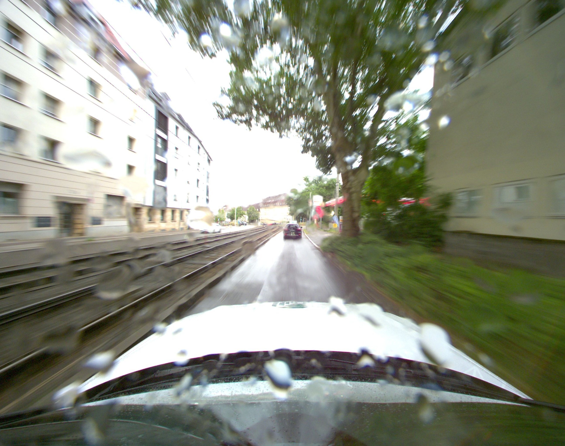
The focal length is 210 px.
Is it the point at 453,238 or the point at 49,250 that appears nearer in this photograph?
the point at 453,238

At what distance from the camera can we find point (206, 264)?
7197mm

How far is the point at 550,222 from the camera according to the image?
6.30 m

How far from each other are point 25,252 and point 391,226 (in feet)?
63.1

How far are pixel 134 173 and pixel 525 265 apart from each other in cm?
2886

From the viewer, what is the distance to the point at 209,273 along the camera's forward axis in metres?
6.34

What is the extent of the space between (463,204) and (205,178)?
45404 mm

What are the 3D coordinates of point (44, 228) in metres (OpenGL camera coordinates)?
(-16.25, -0.43, -14.18)

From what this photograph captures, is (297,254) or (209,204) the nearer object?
(297,254)

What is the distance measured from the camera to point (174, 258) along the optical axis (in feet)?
25.7

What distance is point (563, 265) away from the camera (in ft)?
16.4

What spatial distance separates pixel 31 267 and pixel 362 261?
9.56 meters

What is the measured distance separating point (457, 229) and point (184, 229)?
34.5 metres

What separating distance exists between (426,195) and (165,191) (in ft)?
94.4

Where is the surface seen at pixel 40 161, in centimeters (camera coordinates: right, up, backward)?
(-1620, 395, -1394)

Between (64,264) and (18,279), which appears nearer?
(18,279)

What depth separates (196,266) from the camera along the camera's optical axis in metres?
7.66

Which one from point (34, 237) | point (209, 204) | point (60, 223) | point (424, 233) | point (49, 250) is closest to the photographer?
point (424, 233)

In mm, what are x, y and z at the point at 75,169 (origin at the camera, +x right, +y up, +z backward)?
(-16147, 3983, -16180)

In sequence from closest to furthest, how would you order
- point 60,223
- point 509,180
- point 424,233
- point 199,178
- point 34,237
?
point 509,180, point 424,233, point 34,237, point 60,223, point 199,178

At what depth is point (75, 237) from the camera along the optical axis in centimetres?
1603

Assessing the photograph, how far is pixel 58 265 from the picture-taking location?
6.90 meters

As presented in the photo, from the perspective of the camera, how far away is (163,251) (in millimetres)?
10056
